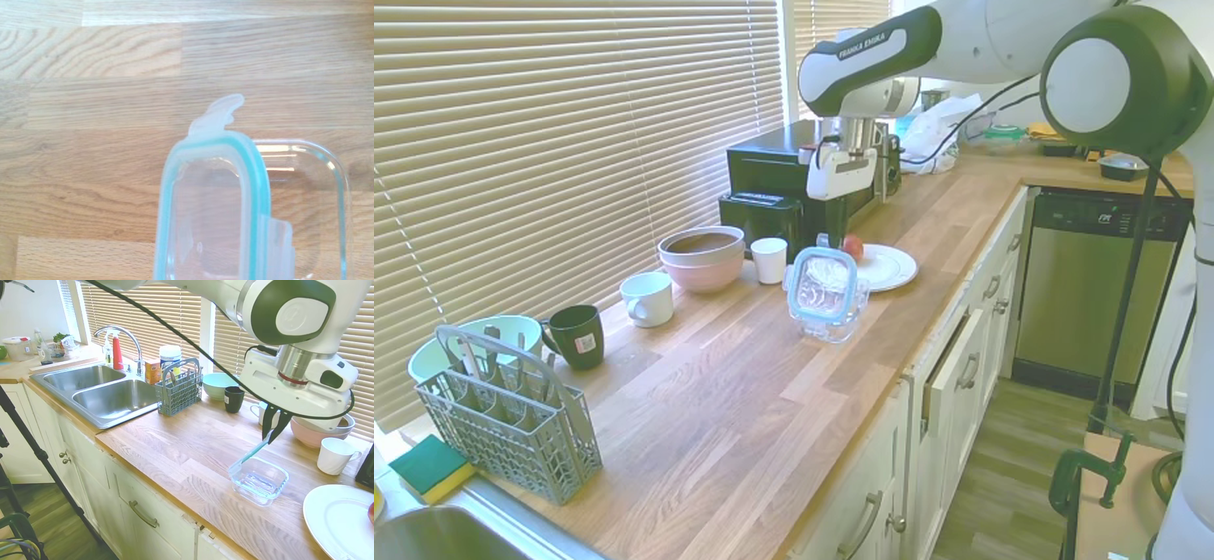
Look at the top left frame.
<question>What's the depth of the point at (28, 162) in this frame? [cm]</question>
<answer>35.2 centimeters</answer>
<question>Can you tell how far the container at (324, 195) is from the camera? [cm]</question>
<answer>30.0 centimeters</answer>
<question>Depth ordering question: the point at (87, 74) in front of the point at (348, 269) relative to the camera?</question>
<answer>No</answer>
<question>Camera-to-point at (53, 25) range? [cm]</question>
<answer>36.5 centimeters</answer>
<question>What's the distance from my viewpoint to the point at (267, 168)? [cm]</question>
<answer>31.1 centimeters</answer>
<question>Would you say the point at (37, 184) sits under 20 centimeters away from the camera?</question>
<answer>No</answer>
